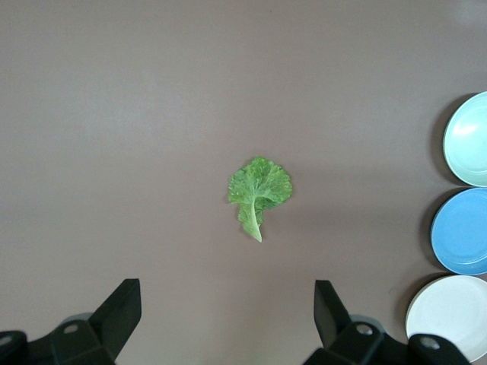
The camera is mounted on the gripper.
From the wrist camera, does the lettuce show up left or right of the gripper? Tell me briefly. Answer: Confirmed: right.
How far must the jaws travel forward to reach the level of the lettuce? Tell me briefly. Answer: Around 447mm forward.
